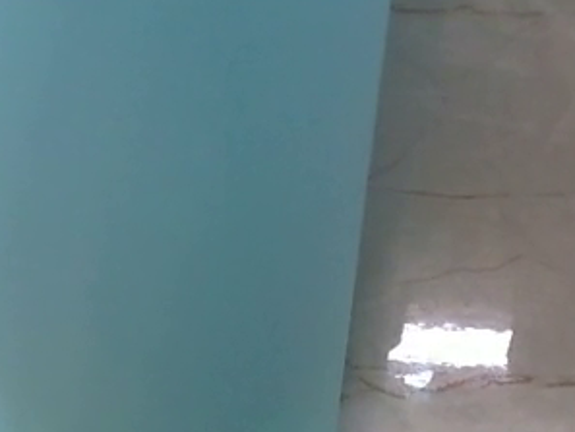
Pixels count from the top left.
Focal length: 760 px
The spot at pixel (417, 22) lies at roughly 0.072 metres from the camera.
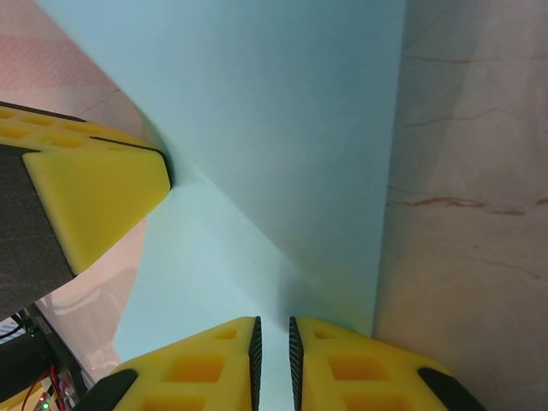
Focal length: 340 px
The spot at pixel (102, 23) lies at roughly 0.118 metres from the camera.
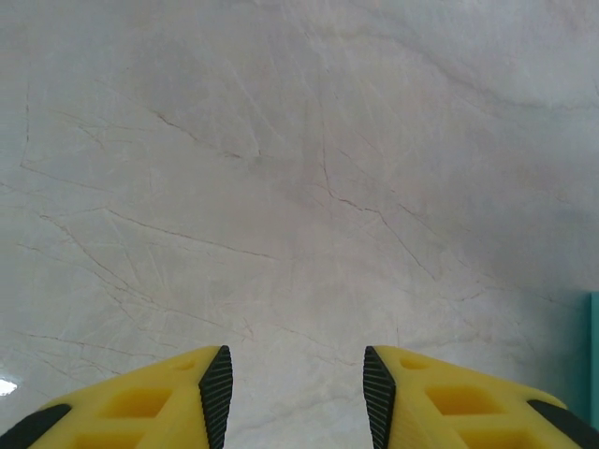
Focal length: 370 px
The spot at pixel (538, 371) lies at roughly 0.267 metres from the camera.
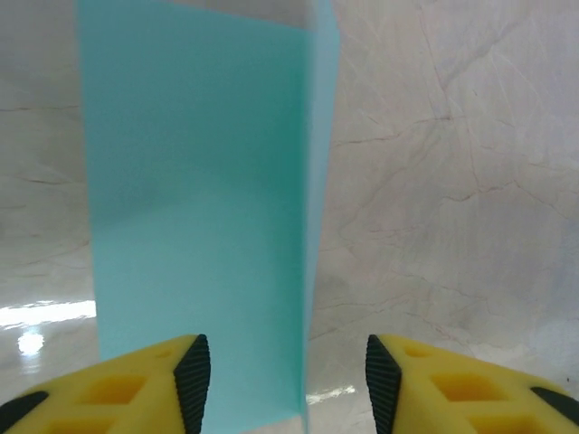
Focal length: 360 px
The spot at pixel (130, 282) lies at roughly 0.138 metres from the camera.
